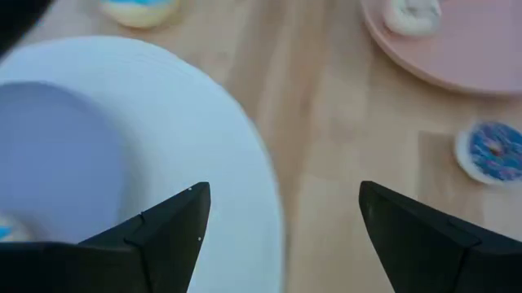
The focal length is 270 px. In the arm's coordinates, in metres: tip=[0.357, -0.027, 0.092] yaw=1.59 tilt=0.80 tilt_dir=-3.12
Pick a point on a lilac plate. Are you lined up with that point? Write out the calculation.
Lilac plate: at (60, 142)
Going straight down, the gripper lands at: (278, 229)
Error right in the image: about -0.174 m
Error up in the image: about 0.067 m
Image right, in the arm's axes = (cos(yaw), sin(yaw)) = (cos(1.59), sin(1.59)) = (-0.019, 1.000)
Image up, in the arm's axes = (-sin(yaw), cos(yaw)) = (-1.000, -0.019)
Move = error right * image right + error up * image up = -0.174 * (-0.019, 1.000) + 0.067 * (-1.000, -0.019) = (-0.064, -0.175) m
Target = tip + move = (0.357, -0.027) + (-0.064, -0.175) = (0.293, -0.202) m
Length of the move = sqrt((-0.064)^2 + (-0.175)^2) = 0.186 m
Lined up (within 0.02 m)? 0.186 >= 0.02, so no
